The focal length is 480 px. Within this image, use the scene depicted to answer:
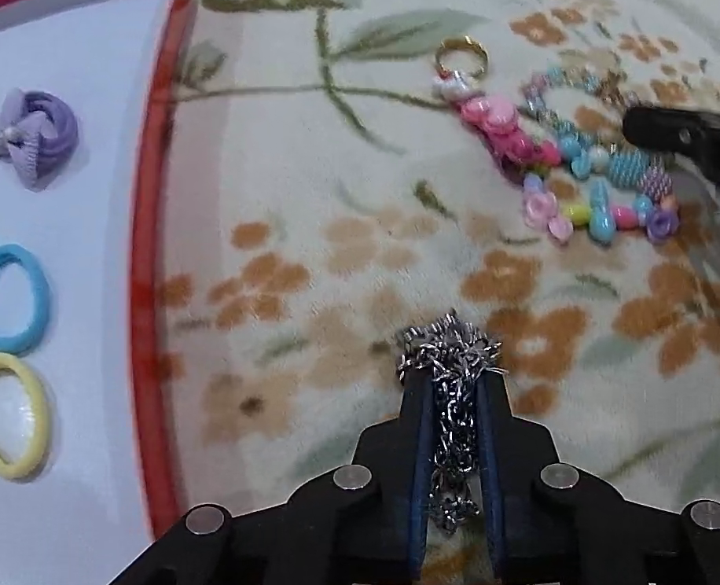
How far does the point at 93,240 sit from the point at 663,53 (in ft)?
0.926

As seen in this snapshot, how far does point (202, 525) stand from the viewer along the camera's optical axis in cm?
7.2

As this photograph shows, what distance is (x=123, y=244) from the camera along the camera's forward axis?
14.7cm

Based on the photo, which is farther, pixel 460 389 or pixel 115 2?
pixel 115 2

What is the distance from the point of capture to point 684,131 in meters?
0.142

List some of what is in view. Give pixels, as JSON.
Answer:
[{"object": "silver chain", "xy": [450, 352]}]

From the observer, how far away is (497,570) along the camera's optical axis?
0.065 meters

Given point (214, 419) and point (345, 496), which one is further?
point (214, 419)

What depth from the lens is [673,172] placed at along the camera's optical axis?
0.160 m

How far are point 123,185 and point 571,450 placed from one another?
166 mm

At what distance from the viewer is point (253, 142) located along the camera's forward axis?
6.58 inches

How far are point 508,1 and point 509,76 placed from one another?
63mm

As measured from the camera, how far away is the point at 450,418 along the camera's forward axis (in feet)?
0.391

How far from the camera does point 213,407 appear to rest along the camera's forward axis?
0.126m

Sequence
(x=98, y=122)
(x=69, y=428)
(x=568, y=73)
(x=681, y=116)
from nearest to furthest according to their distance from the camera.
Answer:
1. (x=69, y=428)
2. (x=681, y=116)
3. (x=98, y=122)
4. (x=568, y=73)

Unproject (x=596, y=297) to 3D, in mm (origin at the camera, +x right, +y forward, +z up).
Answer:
(71, 134, -2)

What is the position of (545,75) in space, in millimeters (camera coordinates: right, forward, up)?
(80, 190, 98)

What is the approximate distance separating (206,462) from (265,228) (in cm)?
7.2
